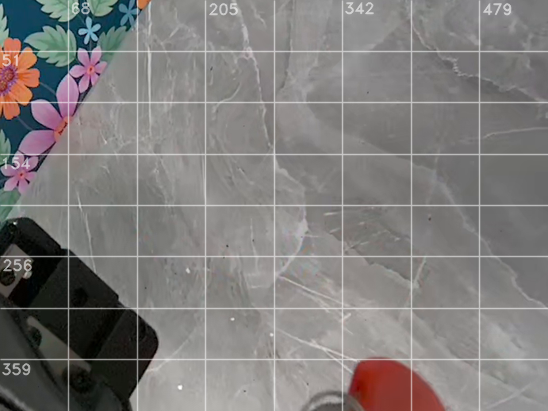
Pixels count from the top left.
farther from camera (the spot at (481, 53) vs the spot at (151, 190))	The spot at (151, 190).
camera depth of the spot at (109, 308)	19 cm.
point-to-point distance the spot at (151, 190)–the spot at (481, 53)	31 cm.
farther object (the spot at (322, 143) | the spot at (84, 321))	The spot at (322, 143).
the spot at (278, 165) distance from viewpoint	52 cm.
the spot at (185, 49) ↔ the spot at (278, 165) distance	22 cm.
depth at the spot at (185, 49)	64 cm.
